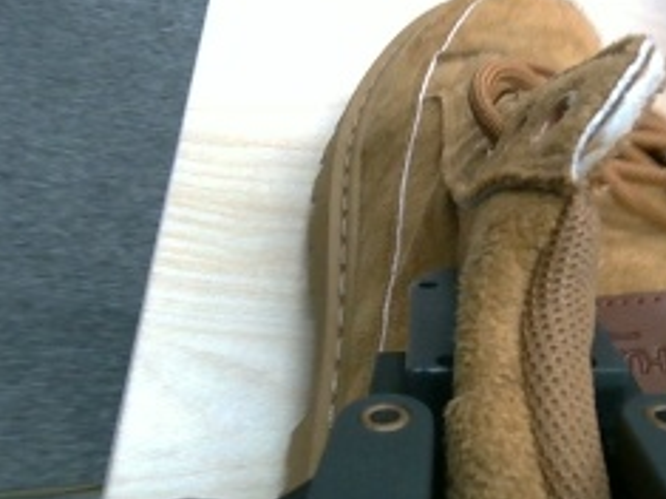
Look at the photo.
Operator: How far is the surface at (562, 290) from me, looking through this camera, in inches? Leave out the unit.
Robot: 3.1
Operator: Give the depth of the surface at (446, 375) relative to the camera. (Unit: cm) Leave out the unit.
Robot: 8.1
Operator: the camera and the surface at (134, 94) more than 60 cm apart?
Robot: Yes
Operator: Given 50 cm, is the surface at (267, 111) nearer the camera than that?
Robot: Yes
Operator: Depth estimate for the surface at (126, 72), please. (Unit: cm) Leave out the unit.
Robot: 102.1
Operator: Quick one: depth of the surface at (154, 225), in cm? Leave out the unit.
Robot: 90.2
